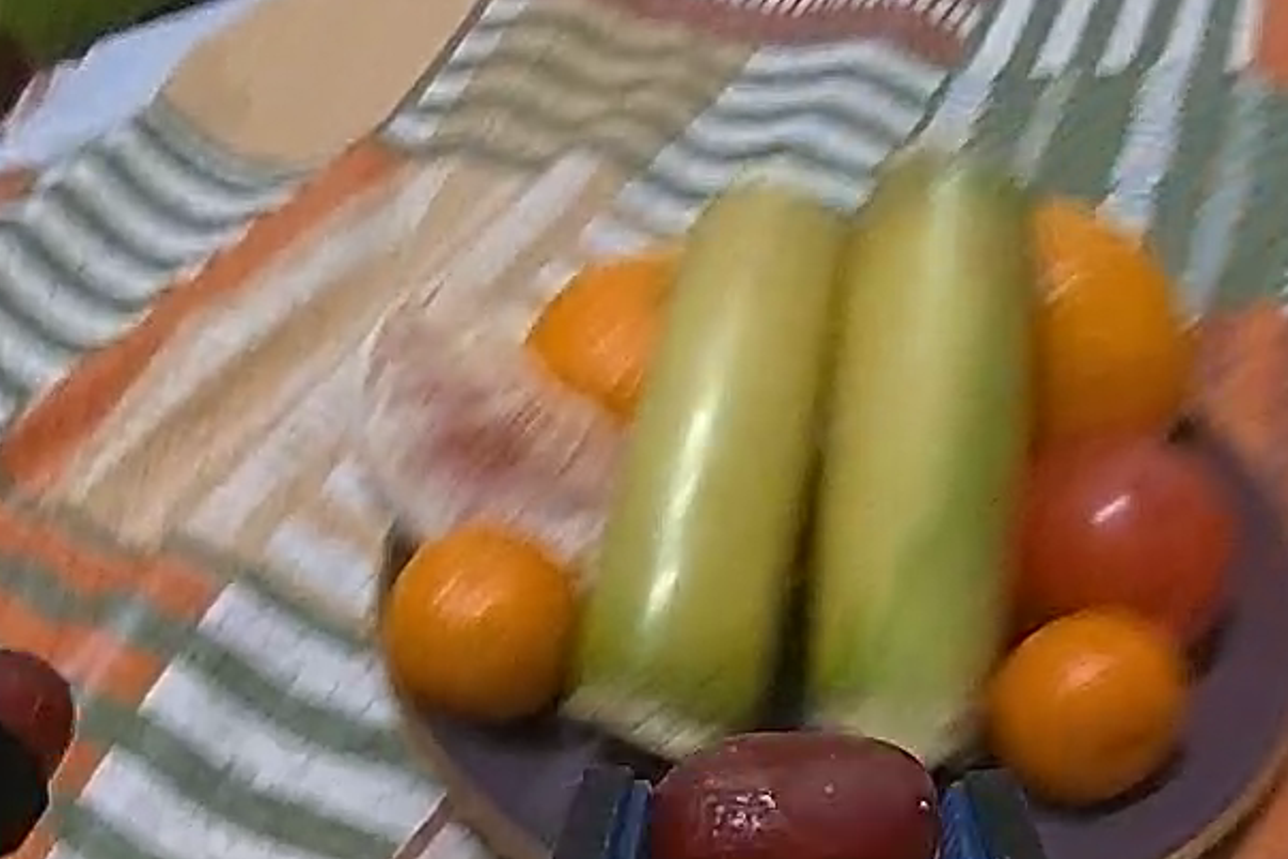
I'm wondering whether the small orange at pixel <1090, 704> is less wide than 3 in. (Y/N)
Y

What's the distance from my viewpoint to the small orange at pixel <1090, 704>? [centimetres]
Approx. 22.0 cm

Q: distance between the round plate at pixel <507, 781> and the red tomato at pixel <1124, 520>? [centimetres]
Approx. 12.1 cm

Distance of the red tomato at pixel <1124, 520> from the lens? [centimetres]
Approx. 23.9 cm

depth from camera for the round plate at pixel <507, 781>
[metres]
Approx. 0.226 m

